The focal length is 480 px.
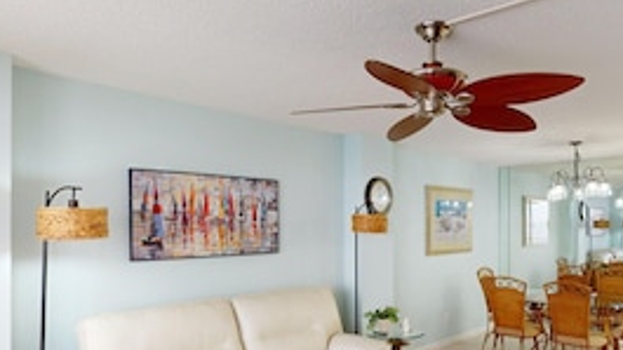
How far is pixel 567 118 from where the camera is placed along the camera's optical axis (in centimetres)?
377

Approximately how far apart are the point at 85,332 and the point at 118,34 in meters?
1.64

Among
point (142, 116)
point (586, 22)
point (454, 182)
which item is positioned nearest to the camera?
point (586, 22)

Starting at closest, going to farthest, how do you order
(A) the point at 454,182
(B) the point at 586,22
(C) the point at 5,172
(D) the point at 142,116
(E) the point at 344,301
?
(B) the point at 586,22 < (C) the point at 5,172 < (D) the point at 142,116 < (E) the point at 344,301 < (A) the point at 454,182

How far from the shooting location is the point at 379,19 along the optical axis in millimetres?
2143

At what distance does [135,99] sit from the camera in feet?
11.5

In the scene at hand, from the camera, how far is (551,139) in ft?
15.4

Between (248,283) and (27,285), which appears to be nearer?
(27,285)

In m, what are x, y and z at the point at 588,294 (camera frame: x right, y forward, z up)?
(2.51, 3.94, -1.09)

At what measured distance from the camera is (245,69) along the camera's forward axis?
2909mm

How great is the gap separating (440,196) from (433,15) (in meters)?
3.97

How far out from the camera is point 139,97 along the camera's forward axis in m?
3.53

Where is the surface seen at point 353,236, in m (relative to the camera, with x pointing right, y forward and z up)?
(0.46, 4.59, -0.63)

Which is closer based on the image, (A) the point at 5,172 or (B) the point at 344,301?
(A) the point at 5,172

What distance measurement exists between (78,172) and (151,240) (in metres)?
0.62

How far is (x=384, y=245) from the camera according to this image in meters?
4.79

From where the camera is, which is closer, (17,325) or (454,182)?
(17,325)

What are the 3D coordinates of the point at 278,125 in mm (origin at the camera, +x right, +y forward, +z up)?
(-233, 4322, 383)

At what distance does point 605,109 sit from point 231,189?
291cm

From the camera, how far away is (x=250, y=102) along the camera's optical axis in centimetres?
362

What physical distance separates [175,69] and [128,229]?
1.13 m

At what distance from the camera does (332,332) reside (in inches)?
150

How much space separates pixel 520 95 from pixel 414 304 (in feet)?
12.9
